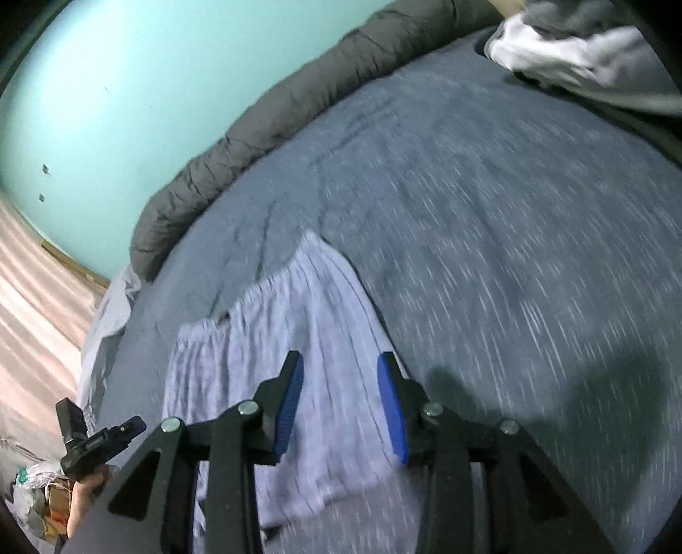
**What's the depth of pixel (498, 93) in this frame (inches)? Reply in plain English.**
The camera sees pixel (498, 93) at a depth of 9.3 in.

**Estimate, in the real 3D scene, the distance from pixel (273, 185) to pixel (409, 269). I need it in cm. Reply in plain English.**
As the crow flies, pixel (273, 185) to pixel (409, 269) is 44.9 cm.

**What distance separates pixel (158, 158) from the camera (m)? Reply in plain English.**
Relative to the camera, pixel (158, 158) sits at a depth of 0.934 m.

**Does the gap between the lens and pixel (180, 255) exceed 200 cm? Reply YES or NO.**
NO.

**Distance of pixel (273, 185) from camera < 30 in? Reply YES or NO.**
YES.

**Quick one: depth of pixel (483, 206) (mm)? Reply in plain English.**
From the lens, pixel (483, 206) is about 179 mm away.

